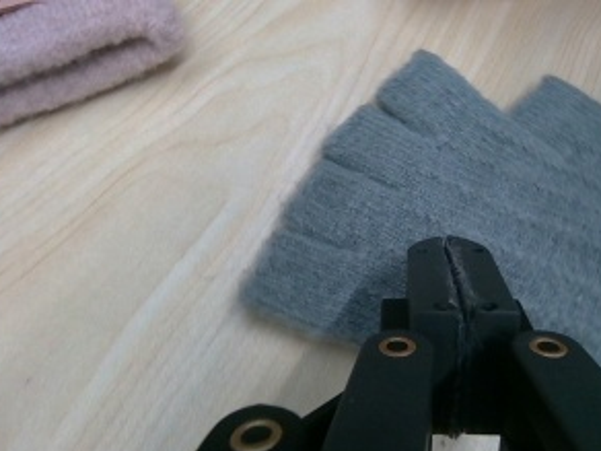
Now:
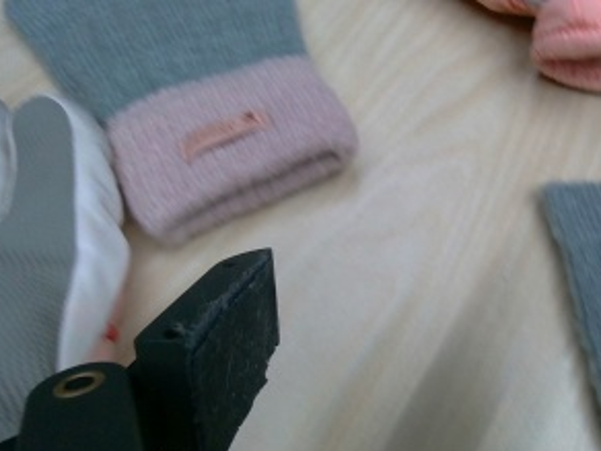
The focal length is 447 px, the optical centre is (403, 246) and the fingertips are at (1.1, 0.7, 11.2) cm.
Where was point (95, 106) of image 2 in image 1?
out of view
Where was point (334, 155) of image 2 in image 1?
[147, 42]
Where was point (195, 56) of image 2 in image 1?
out of view
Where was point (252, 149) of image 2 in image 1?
[26, 26]
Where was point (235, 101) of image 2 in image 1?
out of view
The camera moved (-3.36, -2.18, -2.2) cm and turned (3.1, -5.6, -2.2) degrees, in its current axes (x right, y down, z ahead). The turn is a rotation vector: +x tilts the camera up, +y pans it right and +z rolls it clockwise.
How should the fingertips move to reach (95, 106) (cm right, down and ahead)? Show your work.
Same point in image 1: out of view, so can't triangulate
Depth ≈ 17.1 cm
Right of the camera = (x - centre x) * depth / focal length = (95 - 403) * 17.1 / 447 = -11.8 cm
Down from the camera = (y - centre y) * depth / focal length = (106 - 246) * 17.1 / 447 = -5.4 cm
Offset = (right, down, depth) - fingertips = (-11.8, -5.4, 17.1) - (1.1, 0.7, 11.2) = (-12.9, -6.1, 5.9) cm
Between the fingers? no
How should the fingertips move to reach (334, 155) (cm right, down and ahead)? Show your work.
Same point in image 1: (147, 42)
Lens distortion: small
Without the rotation = (147, 42) rotated by (-3.1, 5.6, 2.2) degrees = (214, 71)
Disparity in x = 214 - 334 = -120 px
Pixels from centre = 214 - 403 = -189 px
Depth = (focal length * move right - pixels from centre * move ahead) / disparity = (447 * (-3.36) - (-189) * (-2.2)) / (-120) = (-1501.92 - 415.8) / (-120) = -1917.72 / (-120) = 16.0 cm
Right of the camera = (x - centre x) * depth / focal length = (334 - 403) * 16.0 / 447 = -2.5 cm
Down from the camera = (y - centre y) * depth / focal length = (155 - 246) * 16.0 / 447 = -3.3 cm
Offset = (right, down, depth) - fingertips = (-2.5, -3.3, 16.0) - (1.1, 0.7, 11.2) = (-3.6, -4.0, 4.8) cm
Between the fingers? no
